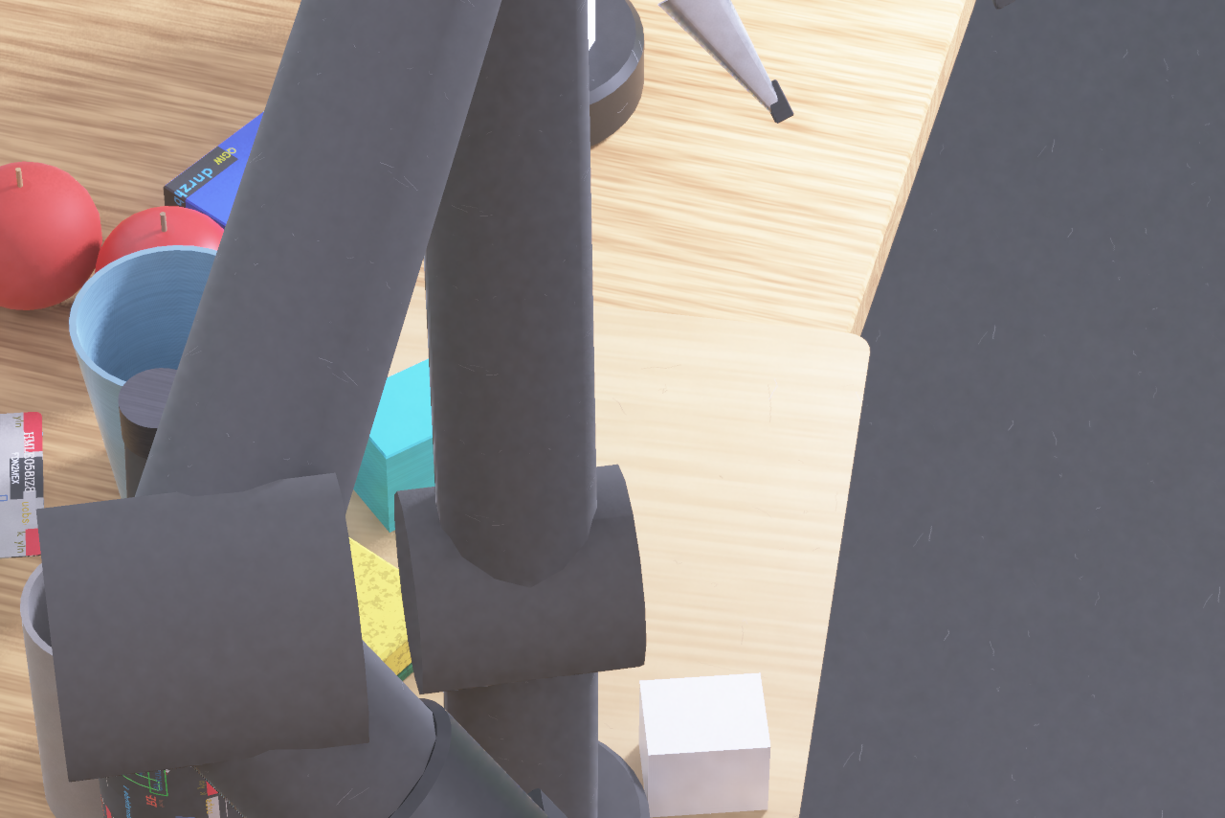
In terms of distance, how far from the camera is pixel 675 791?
1.919 meters

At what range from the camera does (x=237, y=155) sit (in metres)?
2.162

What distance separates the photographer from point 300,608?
4.242 feet

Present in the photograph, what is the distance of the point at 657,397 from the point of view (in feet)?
6.872

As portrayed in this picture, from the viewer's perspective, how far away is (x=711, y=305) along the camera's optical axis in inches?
84.08

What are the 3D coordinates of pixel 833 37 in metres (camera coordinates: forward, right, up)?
(2.261, 0.107, 0.180)

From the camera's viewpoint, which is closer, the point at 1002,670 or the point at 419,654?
the point at 419,654

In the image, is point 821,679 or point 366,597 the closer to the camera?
point 366,597

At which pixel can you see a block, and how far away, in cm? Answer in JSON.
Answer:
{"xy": [704, 744], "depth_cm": 190.4}

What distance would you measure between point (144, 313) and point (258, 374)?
2.284ft

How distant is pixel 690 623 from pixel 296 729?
706 millimetres

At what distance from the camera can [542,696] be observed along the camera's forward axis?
70.42 inches

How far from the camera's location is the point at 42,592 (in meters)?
1.878

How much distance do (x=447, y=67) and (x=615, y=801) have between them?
0.539 meters

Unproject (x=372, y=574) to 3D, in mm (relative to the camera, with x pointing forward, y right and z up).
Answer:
(1986, -102, -70)

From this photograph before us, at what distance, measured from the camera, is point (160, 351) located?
2.047m

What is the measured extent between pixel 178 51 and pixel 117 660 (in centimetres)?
99.7

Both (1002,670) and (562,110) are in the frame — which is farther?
(1002,670)
